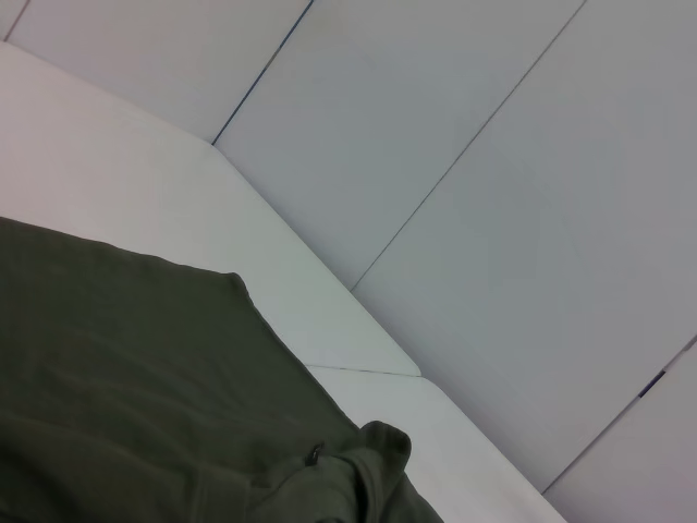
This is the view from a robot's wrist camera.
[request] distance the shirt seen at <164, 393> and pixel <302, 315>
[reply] Estimated: 0.337 m.
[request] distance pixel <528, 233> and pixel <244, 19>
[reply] Estimated: 0.566 m.
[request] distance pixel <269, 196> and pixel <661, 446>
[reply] Estimated: 0.684 m.
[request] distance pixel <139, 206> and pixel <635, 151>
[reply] Estimated: 0.607 m.
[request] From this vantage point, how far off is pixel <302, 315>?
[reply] 0.756 m or so.
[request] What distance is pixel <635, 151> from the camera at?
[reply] Looks like 0.847 m.
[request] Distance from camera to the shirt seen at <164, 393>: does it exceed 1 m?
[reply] No.
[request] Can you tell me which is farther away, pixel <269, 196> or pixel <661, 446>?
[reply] Pixel <269, 196> is further away.
